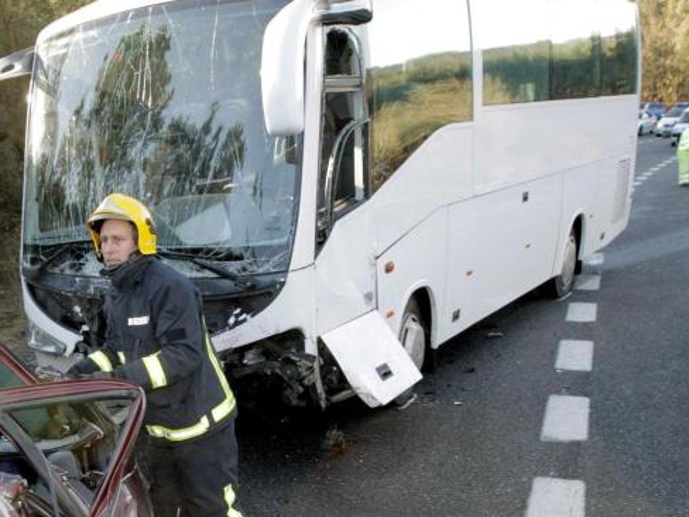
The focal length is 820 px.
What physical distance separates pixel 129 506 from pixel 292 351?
204 centimetres

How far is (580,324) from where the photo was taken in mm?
8079

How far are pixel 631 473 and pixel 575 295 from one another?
4839 mm

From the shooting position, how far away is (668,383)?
20.3 feet

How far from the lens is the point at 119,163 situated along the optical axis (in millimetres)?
4679

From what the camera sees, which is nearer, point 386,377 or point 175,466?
point 175,466

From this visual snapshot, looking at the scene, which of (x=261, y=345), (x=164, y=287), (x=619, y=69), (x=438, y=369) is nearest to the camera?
(x=164, y=287)

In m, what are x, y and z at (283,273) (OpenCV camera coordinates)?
(-0.32, 0.08, 4.32)

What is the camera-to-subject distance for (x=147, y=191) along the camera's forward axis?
181 inches

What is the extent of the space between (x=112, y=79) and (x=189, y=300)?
213 cm

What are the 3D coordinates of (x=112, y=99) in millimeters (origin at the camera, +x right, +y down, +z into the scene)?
(-1347, -921, 4732)

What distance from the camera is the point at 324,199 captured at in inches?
180

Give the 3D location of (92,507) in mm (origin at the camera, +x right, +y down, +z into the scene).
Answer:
(-652, 645, 2111)

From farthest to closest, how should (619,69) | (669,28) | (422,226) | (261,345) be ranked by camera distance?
(669,28)
(619,69)
(422,226)
(261,345)

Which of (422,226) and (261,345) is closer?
(261,345)

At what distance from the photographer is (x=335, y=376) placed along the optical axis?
4774 millimetres

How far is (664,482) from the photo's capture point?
458cm

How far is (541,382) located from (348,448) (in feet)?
6.32

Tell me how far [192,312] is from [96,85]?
7.25ft

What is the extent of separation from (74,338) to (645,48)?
63.6 meters

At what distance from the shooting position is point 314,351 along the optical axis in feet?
14.7

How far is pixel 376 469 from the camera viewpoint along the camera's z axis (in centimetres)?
486

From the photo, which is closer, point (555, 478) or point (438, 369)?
point (555, 478)
